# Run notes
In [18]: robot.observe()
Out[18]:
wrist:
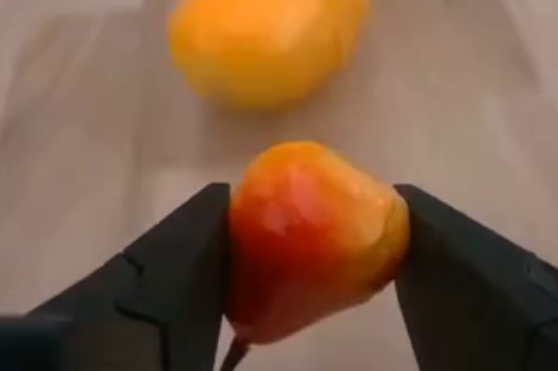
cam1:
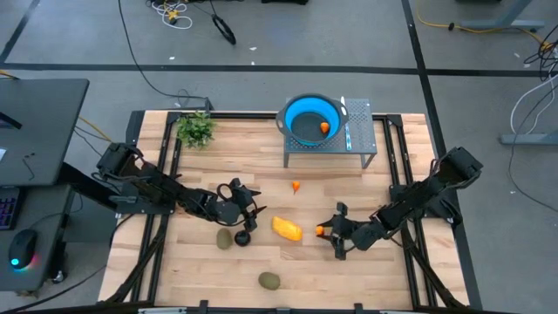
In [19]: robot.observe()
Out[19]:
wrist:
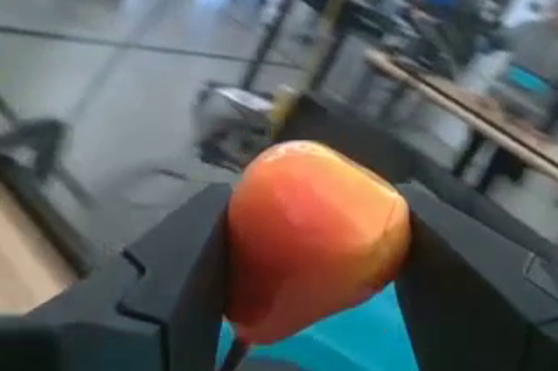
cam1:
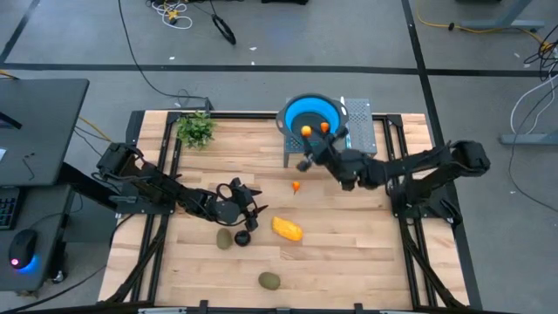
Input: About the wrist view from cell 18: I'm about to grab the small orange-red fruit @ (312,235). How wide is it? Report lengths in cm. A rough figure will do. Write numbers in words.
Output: three centimetres
